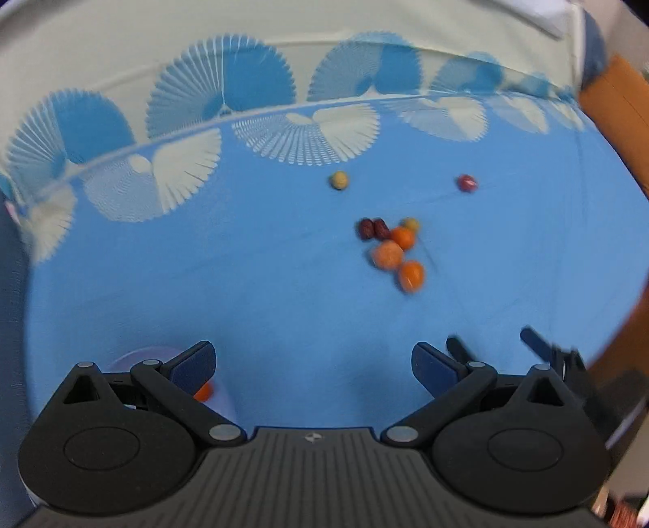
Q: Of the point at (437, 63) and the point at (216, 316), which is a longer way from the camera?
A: The point at (437, 63)
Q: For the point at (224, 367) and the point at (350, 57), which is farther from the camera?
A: The point at (350, 57)
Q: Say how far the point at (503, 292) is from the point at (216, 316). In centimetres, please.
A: Roughly 42.4 cm
